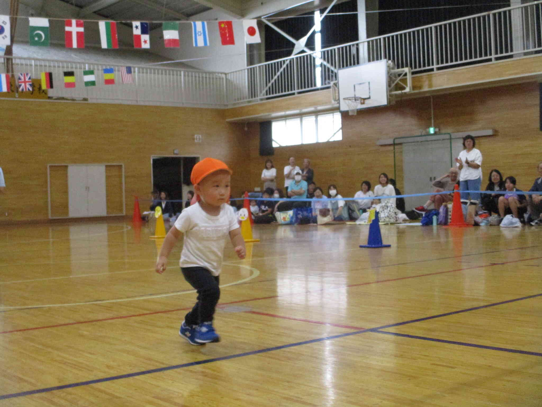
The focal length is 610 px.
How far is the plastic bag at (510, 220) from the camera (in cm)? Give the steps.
Edge pixels: (499, 225), (521, 225)
Physical size ≈ 42.0 cm
Apparent size = 521 - 499 = 22 px
Distance = focal length · physical size / apparent size = 610 · 42.0 / 22 = 1164.5 cm
